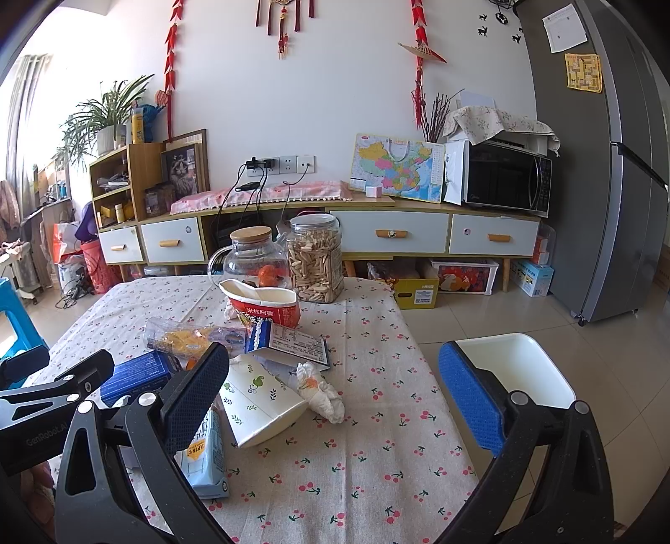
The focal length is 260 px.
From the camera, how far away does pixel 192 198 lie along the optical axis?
106.5cm

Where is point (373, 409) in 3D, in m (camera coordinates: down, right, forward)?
(0.154, 0.044, 0.264)

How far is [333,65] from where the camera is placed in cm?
93.9

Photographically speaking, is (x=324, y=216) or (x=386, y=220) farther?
(x=386, y=220)

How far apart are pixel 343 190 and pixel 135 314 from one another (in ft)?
2.785

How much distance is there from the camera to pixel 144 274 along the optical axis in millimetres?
1122

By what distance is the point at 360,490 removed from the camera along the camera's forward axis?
0.171 m

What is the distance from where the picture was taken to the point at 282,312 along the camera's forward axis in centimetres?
33.5

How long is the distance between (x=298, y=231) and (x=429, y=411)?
34.7cm

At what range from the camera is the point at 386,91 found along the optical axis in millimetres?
982

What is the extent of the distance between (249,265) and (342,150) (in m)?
0.879

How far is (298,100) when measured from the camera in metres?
1.021

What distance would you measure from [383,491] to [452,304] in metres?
0.981

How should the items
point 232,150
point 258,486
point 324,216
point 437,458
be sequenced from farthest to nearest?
1. point 232,150
2. point 324,216
3. point 437,458
4. point 258,486

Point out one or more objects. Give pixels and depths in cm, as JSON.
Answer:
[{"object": "bench", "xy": [369, 419], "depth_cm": 25.0}]

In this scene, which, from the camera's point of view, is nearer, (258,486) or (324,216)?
(258,486)

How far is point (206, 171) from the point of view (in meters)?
1.168

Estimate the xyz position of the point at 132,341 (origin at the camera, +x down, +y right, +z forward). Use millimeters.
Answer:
(124, -366, 349)
